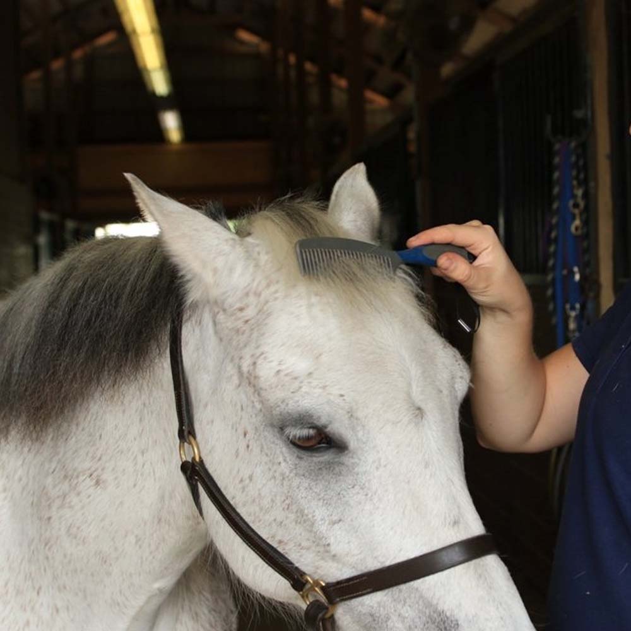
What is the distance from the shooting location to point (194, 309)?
1.22 metres

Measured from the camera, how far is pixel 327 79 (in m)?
8.96

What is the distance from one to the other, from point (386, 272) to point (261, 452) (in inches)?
12.0

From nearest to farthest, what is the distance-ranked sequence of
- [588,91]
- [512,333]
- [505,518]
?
[512,333] → [588,91] → [505,518]

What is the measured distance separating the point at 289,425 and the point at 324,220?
329mm

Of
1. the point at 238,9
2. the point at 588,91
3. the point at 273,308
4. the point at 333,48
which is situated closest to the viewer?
the point at 273,308

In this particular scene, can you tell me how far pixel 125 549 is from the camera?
125 centimetres

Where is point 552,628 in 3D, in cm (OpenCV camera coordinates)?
(36, 48, 126)

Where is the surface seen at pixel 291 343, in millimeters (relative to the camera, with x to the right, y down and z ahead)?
(-32, 37, 1071)

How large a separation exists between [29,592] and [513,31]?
2634 mm

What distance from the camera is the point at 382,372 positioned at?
3.42ft

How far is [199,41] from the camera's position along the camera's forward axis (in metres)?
18.3

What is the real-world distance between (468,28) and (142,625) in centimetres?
354

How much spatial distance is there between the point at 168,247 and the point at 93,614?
598mm

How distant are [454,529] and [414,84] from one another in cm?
373

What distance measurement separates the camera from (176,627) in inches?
55.9

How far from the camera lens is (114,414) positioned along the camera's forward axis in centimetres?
125

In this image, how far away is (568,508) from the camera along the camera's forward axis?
1.25 m

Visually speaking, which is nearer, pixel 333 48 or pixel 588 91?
pixel 588 91

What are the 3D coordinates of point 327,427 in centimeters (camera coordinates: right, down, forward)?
(2, 14, 104)

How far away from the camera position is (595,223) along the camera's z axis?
7.91 ft

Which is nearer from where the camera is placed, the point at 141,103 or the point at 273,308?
the point at 273,308
